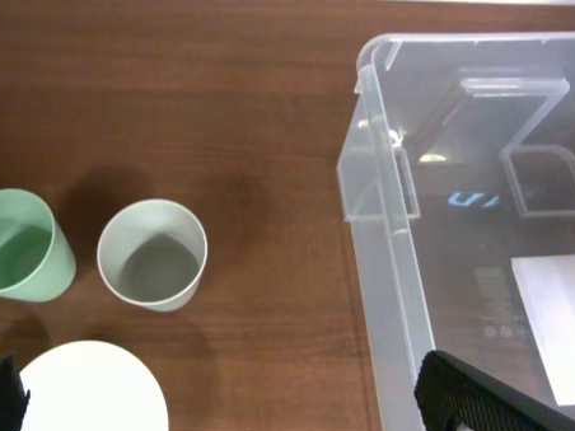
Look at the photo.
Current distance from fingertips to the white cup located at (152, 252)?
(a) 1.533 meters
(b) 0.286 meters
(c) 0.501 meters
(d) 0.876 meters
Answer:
b
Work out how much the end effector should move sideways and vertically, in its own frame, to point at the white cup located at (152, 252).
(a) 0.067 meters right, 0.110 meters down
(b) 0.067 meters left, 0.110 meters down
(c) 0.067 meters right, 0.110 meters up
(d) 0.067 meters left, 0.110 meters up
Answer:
b
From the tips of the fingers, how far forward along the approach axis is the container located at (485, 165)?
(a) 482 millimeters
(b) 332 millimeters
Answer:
b
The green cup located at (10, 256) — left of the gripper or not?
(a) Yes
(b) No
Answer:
a
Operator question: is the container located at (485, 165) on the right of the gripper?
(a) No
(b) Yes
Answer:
b
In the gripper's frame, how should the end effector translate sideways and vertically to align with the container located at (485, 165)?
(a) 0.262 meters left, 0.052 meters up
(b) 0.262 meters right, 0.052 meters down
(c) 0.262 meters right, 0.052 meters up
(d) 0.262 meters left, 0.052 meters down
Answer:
b
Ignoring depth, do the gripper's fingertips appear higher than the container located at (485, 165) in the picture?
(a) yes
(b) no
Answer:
b
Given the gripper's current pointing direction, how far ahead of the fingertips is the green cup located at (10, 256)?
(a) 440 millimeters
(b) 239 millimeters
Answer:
b
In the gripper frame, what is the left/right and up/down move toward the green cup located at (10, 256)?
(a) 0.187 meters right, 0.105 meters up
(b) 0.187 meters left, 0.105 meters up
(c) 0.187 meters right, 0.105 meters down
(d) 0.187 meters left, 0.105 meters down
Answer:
d
